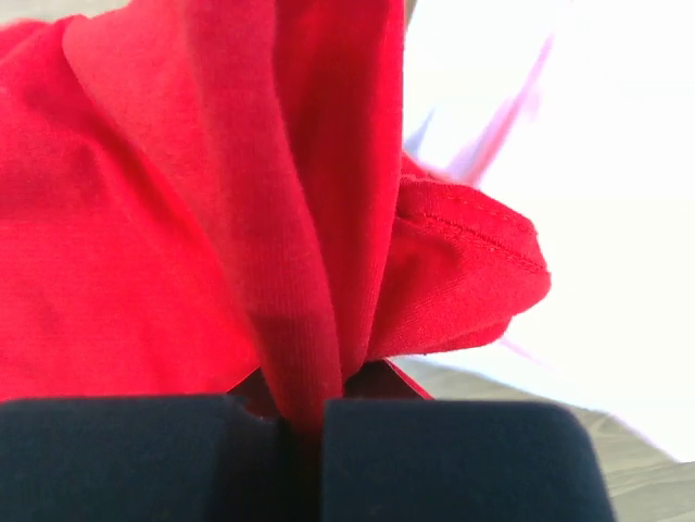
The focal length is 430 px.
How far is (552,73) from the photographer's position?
6.77 inches

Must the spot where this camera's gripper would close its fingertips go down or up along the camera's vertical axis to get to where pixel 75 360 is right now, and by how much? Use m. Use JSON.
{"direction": "down", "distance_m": 0.022}

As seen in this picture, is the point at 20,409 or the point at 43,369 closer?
the point at 20,409

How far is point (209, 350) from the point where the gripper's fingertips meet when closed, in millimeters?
59

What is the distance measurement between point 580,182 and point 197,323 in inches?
6.57

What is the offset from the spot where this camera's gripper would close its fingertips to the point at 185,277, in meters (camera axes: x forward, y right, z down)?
(0.019, -0.059, -0.014)

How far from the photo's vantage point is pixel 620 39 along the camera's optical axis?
0.168m

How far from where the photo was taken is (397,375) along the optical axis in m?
0.088

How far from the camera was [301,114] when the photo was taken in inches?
5.07

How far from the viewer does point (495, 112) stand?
0.181 metres

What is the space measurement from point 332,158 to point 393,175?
1.9cm

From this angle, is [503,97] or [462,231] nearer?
[462,231]

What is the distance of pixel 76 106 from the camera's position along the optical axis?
6.32 inches

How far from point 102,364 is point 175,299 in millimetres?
44

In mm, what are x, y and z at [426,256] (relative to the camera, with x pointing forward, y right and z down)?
(113, 20, -2)

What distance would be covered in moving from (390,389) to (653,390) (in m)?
0.197

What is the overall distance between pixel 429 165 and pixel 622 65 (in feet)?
0.278

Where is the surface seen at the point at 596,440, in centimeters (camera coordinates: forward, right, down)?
(30.1, 17.6, 12.7)

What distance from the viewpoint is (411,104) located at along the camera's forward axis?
196mm

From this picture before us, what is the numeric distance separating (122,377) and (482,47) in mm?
211

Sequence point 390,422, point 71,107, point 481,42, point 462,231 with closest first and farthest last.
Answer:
point 390,422 → point 462,231 → point 71,107 → point 481,42

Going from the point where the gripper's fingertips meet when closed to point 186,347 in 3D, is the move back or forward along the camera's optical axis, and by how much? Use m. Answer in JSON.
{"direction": "forward", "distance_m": 0.027}

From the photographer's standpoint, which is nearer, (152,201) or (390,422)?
(390,422)

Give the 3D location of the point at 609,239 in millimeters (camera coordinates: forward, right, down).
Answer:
(179, 110, -10)

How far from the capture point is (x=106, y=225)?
0.172 meters

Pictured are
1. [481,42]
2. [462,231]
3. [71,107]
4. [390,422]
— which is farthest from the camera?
[481,42]

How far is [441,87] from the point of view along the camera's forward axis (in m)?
0.191
